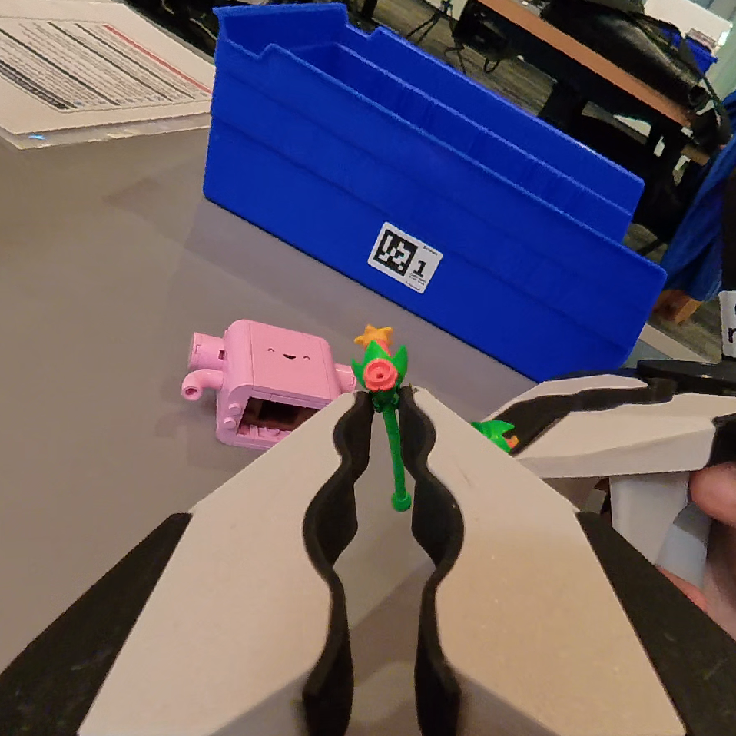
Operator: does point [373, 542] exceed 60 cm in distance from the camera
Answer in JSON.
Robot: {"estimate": false}
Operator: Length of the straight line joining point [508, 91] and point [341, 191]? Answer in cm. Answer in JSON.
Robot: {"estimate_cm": 493.1}
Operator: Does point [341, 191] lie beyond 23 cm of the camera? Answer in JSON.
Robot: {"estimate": true}
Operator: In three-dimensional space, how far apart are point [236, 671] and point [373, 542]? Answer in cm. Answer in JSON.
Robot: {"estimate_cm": 18.7}
